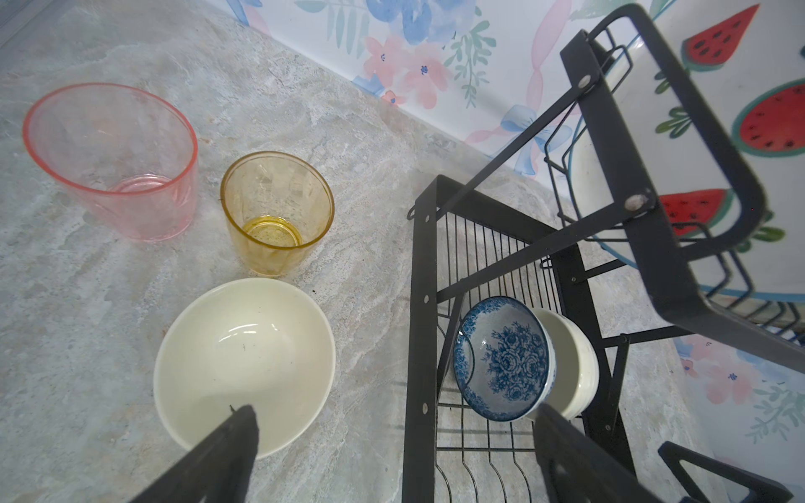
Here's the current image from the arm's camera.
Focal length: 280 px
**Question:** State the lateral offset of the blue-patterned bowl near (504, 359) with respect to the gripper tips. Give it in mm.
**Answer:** Right 127mm.

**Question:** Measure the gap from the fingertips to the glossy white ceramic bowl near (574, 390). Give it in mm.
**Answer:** Around 254mm.

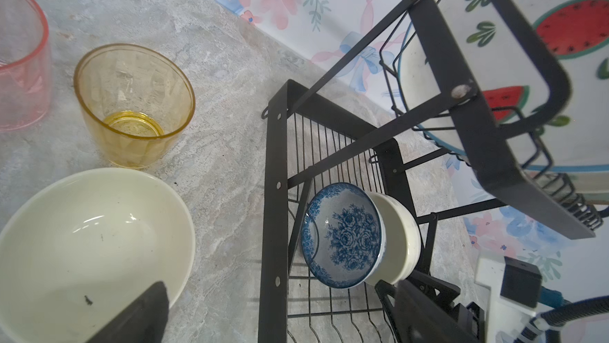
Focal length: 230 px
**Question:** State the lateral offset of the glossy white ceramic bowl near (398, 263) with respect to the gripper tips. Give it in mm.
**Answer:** Right 141mm.

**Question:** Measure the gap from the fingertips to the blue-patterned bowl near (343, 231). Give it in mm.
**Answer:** Around 251mm.

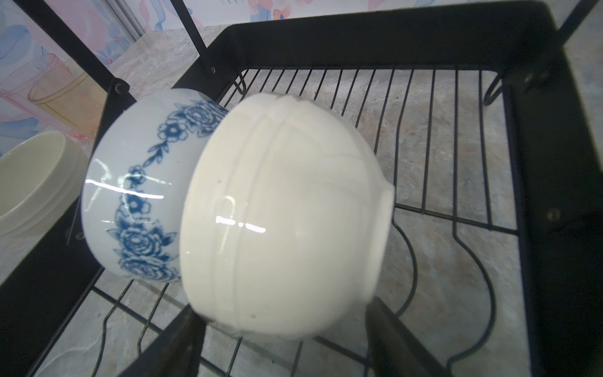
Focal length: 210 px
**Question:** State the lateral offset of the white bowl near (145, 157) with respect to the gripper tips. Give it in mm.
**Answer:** Left 58mm.

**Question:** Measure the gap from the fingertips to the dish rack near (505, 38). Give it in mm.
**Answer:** Around 254mm.

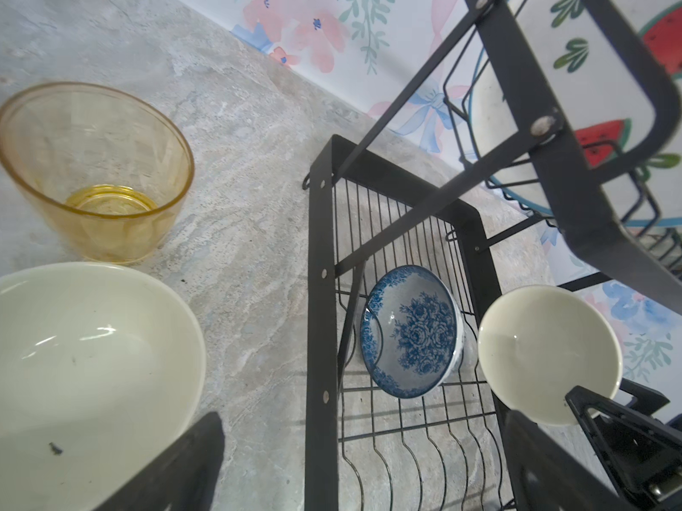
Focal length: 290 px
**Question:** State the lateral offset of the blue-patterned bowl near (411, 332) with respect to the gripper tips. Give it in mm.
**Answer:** Right 56mm.

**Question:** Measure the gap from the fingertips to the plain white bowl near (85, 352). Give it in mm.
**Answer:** Around 210mm.

